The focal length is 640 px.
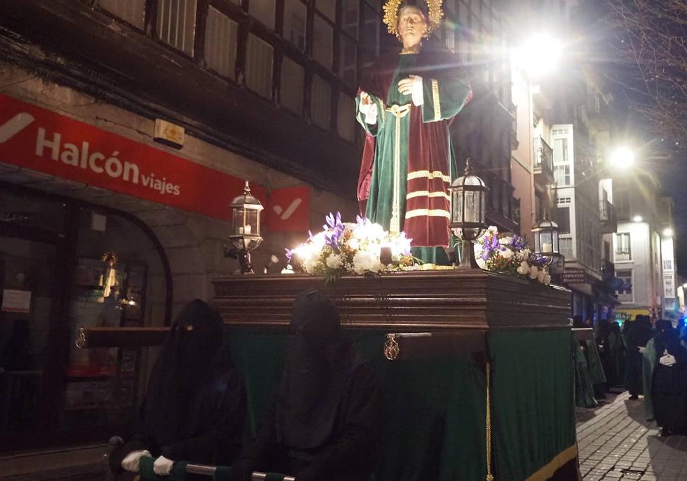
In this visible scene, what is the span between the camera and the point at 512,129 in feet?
82.5

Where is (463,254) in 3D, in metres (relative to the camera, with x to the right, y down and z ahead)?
(0.82, 0.09, 4.34)

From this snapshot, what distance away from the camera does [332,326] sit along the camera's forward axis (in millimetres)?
3511

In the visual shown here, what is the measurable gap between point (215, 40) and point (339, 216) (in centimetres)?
627

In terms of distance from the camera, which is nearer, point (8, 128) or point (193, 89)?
point (8, 128)

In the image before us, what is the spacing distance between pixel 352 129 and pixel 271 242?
356cm

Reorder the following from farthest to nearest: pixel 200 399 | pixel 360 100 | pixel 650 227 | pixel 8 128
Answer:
pixel 650 227 > pixel 8 128 > pixel 360 100 > pixel 200 399

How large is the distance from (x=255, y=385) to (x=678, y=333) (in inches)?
395

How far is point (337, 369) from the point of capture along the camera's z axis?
3484 mm

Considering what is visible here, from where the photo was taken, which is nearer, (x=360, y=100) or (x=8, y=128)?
(x=360, y=100)

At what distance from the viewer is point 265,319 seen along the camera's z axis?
15.0 feet

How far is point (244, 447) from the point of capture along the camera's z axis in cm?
423

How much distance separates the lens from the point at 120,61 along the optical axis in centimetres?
820

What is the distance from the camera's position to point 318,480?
3010 millimetres

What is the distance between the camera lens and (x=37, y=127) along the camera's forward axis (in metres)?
7.06

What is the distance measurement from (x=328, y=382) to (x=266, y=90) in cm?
821

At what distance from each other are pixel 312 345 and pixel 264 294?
120cm

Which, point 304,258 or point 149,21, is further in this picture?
point 149,21

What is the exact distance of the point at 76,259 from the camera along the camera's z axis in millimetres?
8776

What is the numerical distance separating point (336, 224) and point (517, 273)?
54.5 inches

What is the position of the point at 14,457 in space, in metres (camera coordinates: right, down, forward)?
(-3.72, 2.46, 7.46)

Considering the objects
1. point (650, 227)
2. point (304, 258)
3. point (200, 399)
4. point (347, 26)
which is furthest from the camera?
point (650, 227)

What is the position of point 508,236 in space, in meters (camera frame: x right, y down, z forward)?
(1.31, -0.03, 5.03)
